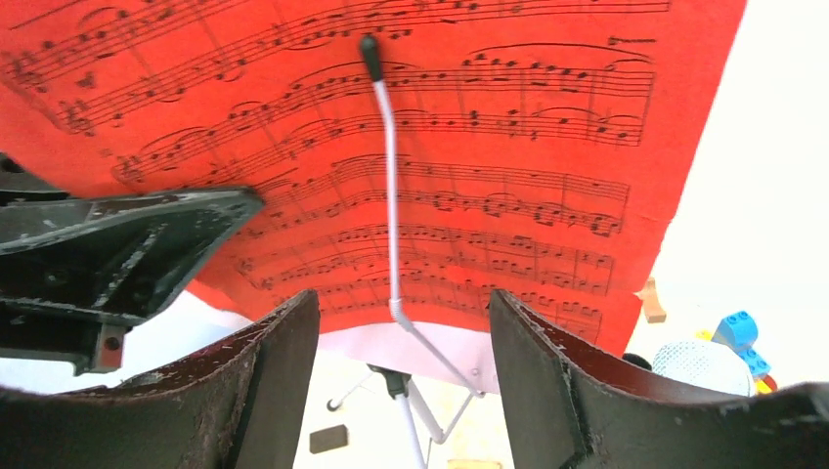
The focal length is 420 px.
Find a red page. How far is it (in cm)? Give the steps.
Pixel: (171, 93)
Opposite edges: (41, 176), (685, 176)
Span in pixels = 685 - 41 = 644 px
True span ≈ 20.5 cm
Depth = focal length · true span / span in pixels = 420 · 20.5 / 644 = 13.4 cm
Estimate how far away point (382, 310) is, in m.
0.257
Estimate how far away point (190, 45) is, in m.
0.121
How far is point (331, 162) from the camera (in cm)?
16.7
